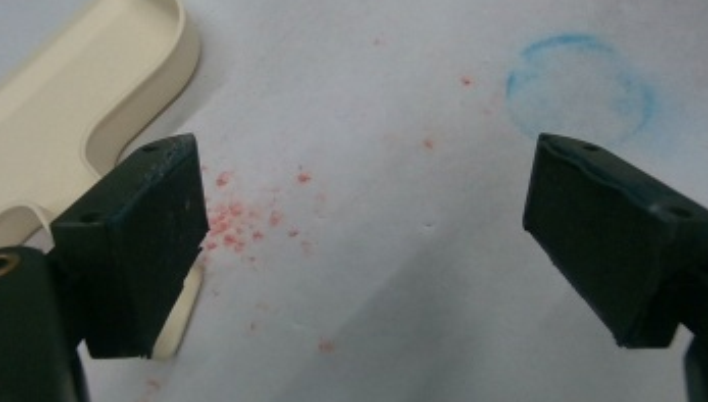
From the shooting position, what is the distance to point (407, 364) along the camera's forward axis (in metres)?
0.128

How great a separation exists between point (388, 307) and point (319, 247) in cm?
3.0

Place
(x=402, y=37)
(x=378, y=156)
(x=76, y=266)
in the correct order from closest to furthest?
1. (x=76, y=266)
2. (x=378, y=156)
3. (x=402, y=37)

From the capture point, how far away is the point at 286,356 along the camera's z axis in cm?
13.5

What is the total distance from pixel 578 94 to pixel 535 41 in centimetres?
2.8

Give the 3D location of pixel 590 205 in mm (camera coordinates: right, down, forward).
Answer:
(44, 1, 83)

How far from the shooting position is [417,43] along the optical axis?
0.572 feet

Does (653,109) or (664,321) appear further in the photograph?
(653,109)

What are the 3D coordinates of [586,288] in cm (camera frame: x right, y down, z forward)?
(4.5, 1.7, 8.7)

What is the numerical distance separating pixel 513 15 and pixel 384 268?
0.110 meters

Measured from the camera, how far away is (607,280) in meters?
0.081

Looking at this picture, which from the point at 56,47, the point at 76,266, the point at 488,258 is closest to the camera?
the point at 76,266

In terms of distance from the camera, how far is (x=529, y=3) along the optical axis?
0.561ft

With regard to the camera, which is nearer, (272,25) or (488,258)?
(488,258)

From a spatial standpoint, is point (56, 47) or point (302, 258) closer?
point (302, 258)

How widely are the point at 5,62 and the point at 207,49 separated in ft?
0.406

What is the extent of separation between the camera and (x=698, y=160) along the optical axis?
13.4cm

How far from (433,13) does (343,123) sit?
61 millimetres

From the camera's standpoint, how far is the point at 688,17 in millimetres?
154

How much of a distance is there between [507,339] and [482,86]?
0.087 m

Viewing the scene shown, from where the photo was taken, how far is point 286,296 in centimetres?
14.3

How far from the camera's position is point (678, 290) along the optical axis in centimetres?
7.3

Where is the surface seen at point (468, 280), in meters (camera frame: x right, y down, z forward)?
(0.034, 0.024, 0.133)
